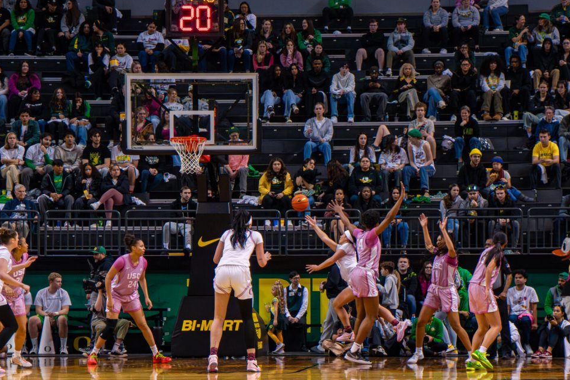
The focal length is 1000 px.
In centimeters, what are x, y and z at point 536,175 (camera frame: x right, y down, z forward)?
(545, -32, 2161)

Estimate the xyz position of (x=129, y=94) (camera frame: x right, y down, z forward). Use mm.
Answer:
(-2603, -1605, 16837)

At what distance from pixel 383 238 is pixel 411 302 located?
6.49ft

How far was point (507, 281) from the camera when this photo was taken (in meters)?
16.7

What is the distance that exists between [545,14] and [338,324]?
12.2 m

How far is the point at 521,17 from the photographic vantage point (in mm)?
25545

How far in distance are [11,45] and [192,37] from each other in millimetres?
12511

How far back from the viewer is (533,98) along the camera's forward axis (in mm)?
23602

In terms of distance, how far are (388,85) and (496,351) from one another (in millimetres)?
10065

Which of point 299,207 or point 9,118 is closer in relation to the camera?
point 299,207

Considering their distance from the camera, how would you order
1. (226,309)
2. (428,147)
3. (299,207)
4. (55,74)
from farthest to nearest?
1. (55,74)
2. (428,147)
3. (299,207)
4. (226,309)

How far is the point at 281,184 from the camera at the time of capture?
68.9 feet

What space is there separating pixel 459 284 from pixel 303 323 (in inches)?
132

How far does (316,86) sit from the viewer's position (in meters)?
25.0

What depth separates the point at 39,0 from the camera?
2750 cm

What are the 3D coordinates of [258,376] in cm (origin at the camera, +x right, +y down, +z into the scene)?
(-34, 237, 1277)

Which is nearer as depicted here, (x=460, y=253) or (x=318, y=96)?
(x=460, y=253)

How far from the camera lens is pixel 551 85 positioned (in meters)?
24.3

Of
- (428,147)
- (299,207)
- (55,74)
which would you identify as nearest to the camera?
(299,207)

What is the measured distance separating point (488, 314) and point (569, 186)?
8.53 m

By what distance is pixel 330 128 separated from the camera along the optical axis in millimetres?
22977

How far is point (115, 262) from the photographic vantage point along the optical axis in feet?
50.3

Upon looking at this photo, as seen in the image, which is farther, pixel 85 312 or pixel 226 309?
pixel 85 312
